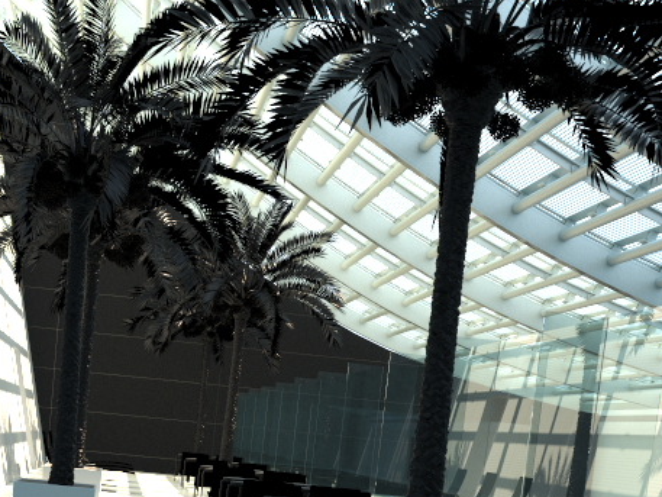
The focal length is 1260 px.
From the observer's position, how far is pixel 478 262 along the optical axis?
29.0m

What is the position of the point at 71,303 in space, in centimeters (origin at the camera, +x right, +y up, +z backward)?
(-321, -63, -1592)

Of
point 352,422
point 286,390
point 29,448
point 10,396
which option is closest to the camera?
point 352,422

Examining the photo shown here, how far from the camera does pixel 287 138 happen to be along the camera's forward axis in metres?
9.68

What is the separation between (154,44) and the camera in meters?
10.6

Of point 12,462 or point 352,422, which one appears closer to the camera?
point 352,422

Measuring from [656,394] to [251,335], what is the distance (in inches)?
1120

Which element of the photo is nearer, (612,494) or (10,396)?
(612,494)

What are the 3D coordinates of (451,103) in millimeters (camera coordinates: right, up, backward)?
(936, 1093, -10953)

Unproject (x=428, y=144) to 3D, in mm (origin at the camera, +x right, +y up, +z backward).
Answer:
(1569, 1625, -22496)

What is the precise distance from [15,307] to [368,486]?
1973cm

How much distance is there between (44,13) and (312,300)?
10.9 meters

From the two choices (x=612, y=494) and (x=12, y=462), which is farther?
(x=12, y=462)

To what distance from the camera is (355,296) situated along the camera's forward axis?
37.4 meters

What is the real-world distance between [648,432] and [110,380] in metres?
32.3

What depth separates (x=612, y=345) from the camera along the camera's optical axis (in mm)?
10222

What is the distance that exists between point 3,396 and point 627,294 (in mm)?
13308

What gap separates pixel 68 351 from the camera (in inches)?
622

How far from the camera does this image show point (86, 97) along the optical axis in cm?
1573

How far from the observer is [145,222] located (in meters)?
18.6

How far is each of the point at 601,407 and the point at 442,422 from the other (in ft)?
4.13

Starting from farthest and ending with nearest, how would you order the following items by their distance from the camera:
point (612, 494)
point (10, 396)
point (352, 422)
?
point (10, 396)
point (352, 422)
point (612, 494)

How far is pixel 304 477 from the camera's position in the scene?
72.6ft
